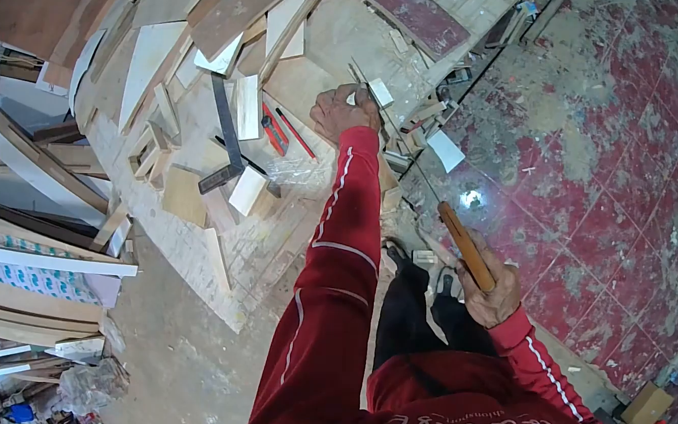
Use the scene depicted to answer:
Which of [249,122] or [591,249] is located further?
[591,249]

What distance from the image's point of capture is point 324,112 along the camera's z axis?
502mm

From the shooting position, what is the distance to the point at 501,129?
1025 millimetres

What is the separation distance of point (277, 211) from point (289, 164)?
93 millimetres

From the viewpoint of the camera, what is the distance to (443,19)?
47.5 cm

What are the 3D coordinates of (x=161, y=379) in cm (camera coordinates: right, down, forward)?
(-129.0, 112.8, 169.3)

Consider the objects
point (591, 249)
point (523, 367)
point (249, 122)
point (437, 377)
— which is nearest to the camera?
point (523, 367)

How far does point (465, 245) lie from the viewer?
1.233ft

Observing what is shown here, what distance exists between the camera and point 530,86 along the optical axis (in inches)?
38.51

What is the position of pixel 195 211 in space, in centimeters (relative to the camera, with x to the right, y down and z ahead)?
(-32.4, -0.1, 64.9)

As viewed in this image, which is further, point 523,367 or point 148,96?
point 148,96

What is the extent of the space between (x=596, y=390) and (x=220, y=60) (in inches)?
80.90

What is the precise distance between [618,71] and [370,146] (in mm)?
1328

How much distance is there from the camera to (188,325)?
63.13 inches

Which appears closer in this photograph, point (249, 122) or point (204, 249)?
point (249, 122)

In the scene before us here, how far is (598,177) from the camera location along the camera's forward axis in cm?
93.2

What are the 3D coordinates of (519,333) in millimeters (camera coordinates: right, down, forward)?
(227, 159, 332)

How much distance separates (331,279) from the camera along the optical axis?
0.319 m

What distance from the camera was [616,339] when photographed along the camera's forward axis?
3.069ft

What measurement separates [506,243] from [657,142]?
37.30 inches

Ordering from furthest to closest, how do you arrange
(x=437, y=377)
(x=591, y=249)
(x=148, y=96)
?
(x=591, y=249), (x=148, y=96), (x=437, y=377)

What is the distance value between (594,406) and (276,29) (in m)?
2.123

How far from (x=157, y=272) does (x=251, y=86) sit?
1560 mm
